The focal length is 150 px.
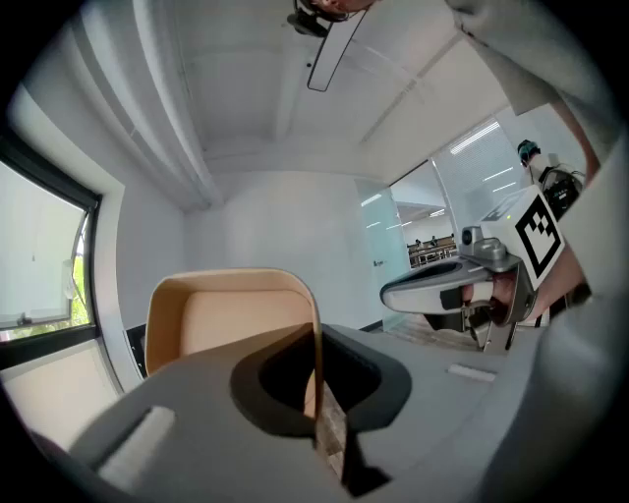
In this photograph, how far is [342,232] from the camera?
197.8cm

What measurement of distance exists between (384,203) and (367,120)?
4.953ft

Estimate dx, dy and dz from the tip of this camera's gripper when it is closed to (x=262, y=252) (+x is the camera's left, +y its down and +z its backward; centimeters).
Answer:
(62.6, -5.1, -153.6)

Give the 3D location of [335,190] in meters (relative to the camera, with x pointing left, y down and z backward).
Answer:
(-0.277, -0.918, -2.055)

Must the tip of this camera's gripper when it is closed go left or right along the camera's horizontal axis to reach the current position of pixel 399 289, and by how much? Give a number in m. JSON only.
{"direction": "right", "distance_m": 0.076}

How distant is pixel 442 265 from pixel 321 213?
6.122ft

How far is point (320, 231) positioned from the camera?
6.190ft

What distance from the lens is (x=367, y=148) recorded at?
2473mm

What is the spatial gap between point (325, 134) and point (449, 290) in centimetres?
292.7

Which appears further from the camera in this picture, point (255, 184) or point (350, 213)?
point (350, 213)

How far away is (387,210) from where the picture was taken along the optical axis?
2294mm

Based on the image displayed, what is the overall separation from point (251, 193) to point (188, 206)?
2.604 ft

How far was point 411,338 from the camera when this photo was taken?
153.8 centimetres

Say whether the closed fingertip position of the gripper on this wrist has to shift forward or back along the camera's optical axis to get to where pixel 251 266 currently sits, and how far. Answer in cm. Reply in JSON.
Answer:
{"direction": "forward", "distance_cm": 147.9}

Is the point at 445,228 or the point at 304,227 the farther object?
the point at 445,228

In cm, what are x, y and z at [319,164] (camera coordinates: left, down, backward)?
(-4.9, -135.3, -206.7)

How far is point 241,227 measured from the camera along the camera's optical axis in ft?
5.29

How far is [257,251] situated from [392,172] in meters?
2.58

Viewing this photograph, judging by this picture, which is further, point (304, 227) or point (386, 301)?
point (304, 227)

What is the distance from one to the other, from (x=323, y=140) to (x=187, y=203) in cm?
230.0

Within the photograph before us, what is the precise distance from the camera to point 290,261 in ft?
5.65

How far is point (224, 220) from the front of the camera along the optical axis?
1563 mm

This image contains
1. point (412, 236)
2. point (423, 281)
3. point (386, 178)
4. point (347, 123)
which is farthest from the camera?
point (412, 236)

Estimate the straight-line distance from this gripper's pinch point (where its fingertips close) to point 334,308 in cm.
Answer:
182.4

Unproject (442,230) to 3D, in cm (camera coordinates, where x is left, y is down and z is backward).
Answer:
(-321.6, -57.4, -309.1)

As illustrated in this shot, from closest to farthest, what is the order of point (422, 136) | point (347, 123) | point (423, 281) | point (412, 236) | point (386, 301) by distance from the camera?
point (423, 281)
point (386, 301)
point (422, 136)
point (347, 123)
point (412, 236)

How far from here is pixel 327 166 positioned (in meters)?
2.10
